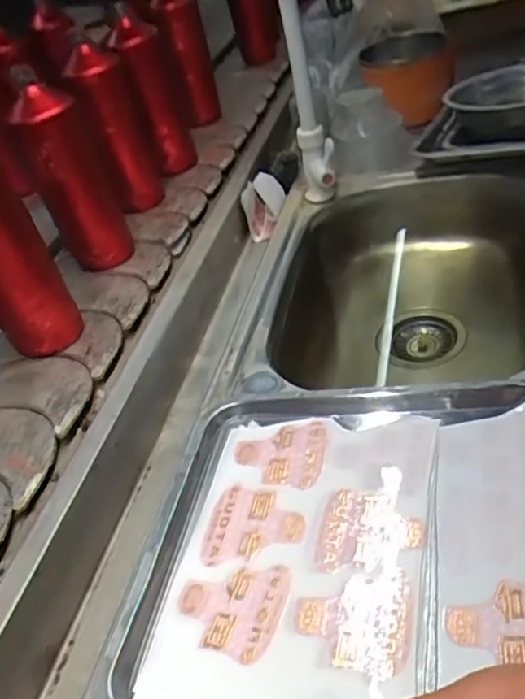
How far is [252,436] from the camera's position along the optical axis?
52.5 centimetres

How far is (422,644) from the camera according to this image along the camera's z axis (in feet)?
1.13

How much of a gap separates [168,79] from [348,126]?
0.31m

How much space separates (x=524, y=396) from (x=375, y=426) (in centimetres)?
12.3

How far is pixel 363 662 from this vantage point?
0.34m

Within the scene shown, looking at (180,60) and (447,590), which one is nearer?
(447,590)

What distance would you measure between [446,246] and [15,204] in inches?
19.99

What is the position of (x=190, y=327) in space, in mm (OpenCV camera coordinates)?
(-80, -22, 722)

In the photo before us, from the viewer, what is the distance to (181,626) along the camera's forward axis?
398 millimetres

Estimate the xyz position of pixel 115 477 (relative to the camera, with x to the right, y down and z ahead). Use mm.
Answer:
(-125, 111, 528)

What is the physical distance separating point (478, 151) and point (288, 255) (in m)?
0.29

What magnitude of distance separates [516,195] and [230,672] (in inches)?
28.39

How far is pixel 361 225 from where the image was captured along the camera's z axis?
935 millimetres

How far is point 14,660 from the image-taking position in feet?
1.33

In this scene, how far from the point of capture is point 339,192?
3.026ft

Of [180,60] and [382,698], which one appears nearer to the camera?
[382,698]

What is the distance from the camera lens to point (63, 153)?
71.9 centimetres

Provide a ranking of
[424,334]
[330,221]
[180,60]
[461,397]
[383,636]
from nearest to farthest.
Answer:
[383,636] → [461,397] → [424,334] → [330,221] → [180,60]

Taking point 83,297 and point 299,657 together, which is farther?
point 83,297

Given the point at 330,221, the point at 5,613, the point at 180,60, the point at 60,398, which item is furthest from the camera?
the point at 180,60

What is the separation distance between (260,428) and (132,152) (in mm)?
547

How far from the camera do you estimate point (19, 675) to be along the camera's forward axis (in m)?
0.41

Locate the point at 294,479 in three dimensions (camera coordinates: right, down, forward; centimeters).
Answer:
(2.5, 10.5, 47.8)
